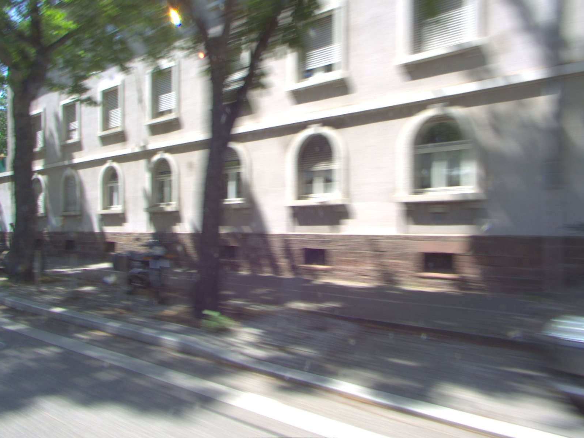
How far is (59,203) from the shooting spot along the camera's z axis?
1629 cm

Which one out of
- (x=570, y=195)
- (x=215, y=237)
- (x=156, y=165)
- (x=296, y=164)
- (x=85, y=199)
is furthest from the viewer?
(x=85, y=199)

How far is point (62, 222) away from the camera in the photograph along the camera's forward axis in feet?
53.1

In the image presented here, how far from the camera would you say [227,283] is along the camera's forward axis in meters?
8.58

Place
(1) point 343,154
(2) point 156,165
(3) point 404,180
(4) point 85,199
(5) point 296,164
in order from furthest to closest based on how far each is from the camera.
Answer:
(4) point 85,199 > (2) point 156,165 > (5) point 296,164 > (1) point 343,154 > (3) point 404,180

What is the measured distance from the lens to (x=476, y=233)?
739 centimetres

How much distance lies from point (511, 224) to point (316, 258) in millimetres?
4416

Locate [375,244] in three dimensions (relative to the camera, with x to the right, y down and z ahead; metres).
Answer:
(1.96, 0.59, 8.43)

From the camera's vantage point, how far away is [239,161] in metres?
11.3

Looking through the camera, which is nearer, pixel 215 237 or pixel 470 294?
pixel 215 237

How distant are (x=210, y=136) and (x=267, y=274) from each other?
5.15 m

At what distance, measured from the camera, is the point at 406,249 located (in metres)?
8.02

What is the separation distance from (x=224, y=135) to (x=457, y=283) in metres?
5.49

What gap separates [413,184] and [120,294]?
268 inches

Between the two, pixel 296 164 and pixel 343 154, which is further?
pixel 296 164

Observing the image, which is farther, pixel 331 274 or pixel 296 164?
pixel 296 164

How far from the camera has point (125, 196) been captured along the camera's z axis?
537 inches

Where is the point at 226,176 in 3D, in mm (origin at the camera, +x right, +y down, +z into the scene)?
(-1026, -642, 5616)

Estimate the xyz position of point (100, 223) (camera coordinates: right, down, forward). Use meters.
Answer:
(-7.79, 0.16, 14.54)

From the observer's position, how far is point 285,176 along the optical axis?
9.85 meters

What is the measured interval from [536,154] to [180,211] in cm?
988

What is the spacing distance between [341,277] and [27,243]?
7.82 m

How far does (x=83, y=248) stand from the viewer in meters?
15.1
